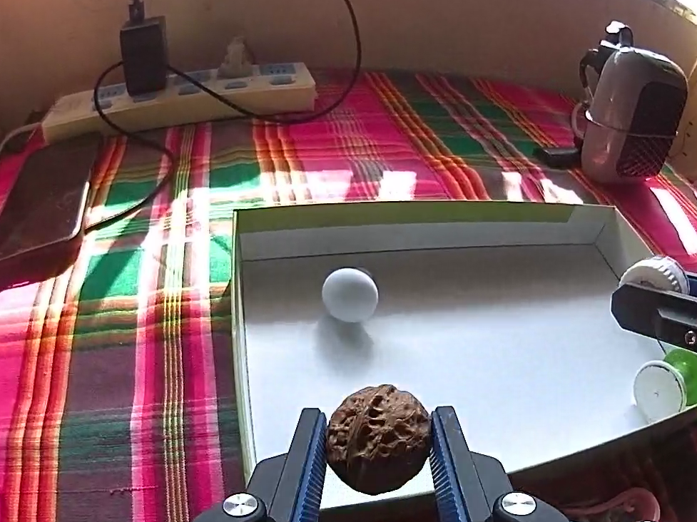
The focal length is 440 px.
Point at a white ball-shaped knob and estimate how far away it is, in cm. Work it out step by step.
Location: (350, 294)
Edge pixels: (321, 295), (378, 295)
Size in pixels = 378 - 321 = 57 px
Real size ≈ 2.6 cm
Depth = focal length · real size / size in pixels = 440 · 2.6 / 57 = 20.1 cm
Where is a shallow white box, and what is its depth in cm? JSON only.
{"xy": [418, 212], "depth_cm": 23.1}
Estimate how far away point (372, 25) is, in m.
0.43
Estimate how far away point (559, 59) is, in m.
0.50
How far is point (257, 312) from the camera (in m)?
0.21
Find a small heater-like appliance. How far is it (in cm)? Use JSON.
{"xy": [636, 116], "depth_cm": 29.5}
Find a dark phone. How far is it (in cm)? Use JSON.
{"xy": [41, 212], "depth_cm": 22.2}
